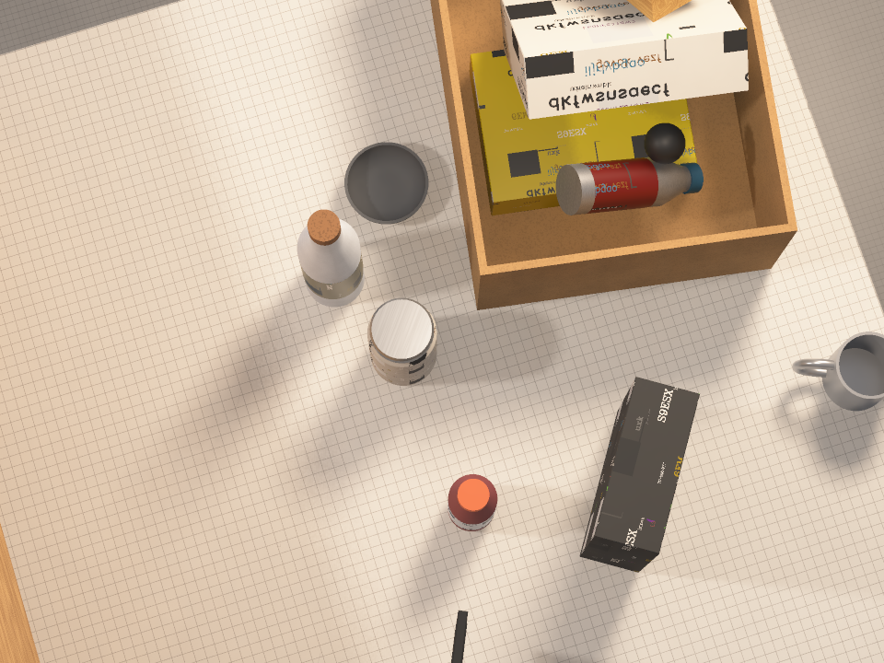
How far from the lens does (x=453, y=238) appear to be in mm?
2287

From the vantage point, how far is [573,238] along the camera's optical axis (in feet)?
7.494

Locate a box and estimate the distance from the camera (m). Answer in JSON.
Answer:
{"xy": [640, 475], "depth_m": 2.030}

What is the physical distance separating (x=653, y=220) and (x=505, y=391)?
230mm

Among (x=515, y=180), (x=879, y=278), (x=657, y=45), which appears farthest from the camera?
(x=879, y=278)

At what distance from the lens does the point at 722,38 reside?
2089mm

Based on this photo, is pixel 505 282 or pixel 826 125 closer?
pixel 505 282

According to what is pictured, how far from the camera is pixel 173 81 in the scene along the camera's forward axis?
2.316 meters

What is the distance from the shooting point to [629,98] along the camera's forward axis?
210.8 cm

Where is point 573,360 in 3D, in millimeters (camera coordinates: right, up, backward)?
(131, -29, -2264)

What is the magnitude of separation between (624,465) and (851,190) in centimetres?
122.2

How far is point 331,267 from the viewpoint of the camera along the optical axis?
6.958 ft

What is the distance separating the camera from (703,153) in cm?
230.1

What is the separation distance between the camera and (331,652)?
7.253 ft

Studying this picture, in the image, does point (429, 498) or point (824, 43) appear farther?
point (824, 43)

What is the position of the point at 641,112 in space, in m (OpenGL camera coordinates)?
(0.198, 0.217, -2.244)

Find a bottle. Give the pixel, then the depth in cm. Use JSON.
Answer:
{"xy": [471, 502], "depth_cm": 212.2}

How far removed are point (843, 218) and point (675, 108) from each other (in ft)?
0.689

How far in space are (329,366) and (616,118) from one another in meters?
0.377
